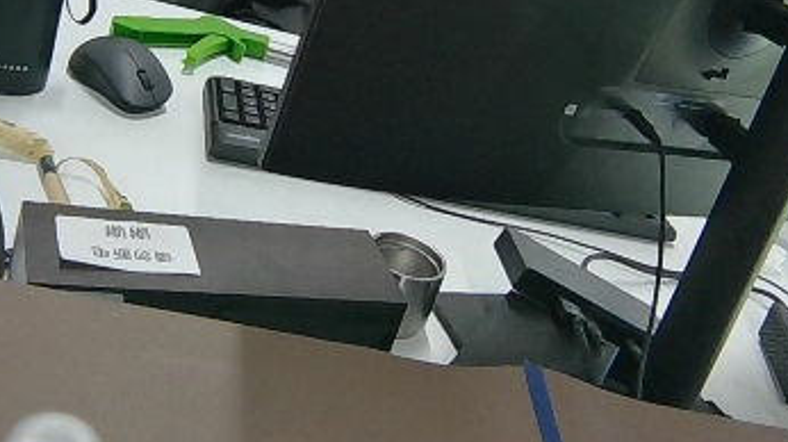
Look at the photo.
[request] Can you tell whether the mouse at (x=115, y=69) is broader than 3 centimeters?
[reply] Yes
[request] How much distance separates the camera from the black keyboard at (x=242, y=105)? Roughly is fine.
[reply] Approximately 94 centimeters
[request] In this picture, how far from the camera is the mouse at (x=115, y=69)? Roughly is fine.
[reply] Approximately 92 centimeters
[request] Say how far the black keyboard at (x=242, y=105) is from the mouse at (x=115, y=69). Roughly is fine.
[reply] Approximately 12 centimeters
